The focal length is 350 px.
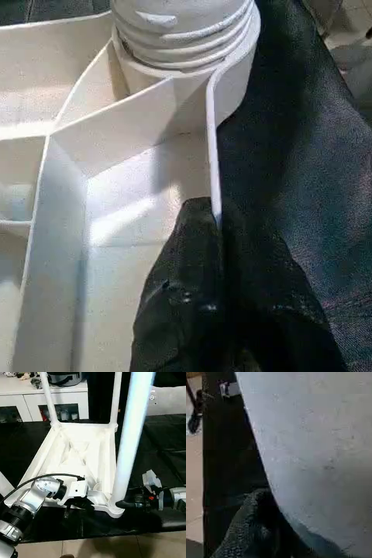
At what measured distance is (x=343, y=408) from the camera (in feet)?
0.188

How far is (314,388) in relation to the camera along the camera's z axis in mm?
57

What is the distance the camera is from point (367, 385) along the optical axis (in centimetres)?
5.5

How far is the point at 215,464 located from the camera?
25.8 centimetres

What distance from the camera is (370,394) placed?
2.21 inches
